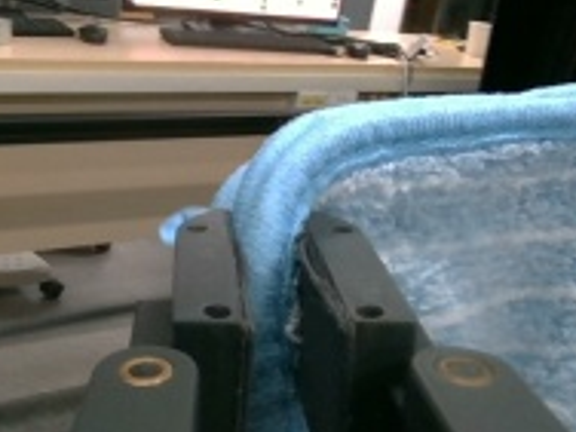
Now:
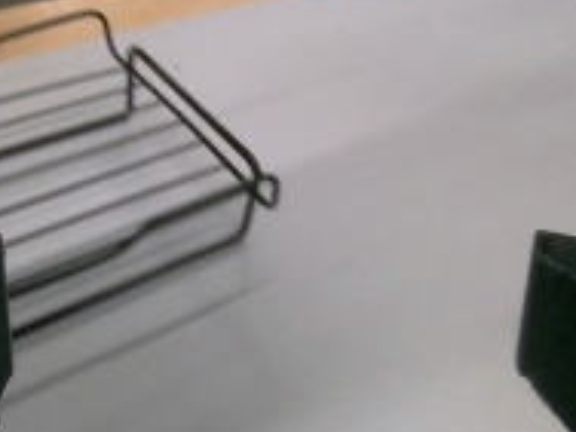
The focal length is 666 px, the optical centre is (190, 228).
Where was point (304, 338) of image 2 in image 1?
out of view
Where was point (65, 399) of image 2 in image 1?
out of view
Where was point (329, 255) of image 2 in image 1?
out of view
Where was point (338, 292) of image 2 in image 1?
out of view
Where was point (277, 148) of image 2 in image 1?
out of view
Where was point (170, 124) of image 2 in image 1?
out of view
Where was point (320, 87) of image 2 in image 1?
out of view
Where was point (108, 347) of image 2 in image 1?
out of view
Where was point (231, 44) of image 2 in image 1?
out of view
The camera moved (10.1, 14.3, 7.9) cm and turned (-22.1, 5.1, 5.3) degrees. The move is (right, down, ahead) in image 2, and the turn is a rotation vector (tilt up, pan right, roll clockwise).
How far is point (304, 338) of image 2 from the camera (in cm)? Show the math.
Same point in image 1: out of view, so can't triangulate
Depth by eye ≈ 26.9 cm
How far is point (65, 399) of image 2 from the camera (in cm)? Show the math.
Same point in image 1: out of view, so can't triangulate
Depth by eye ≈ 24.1 cm
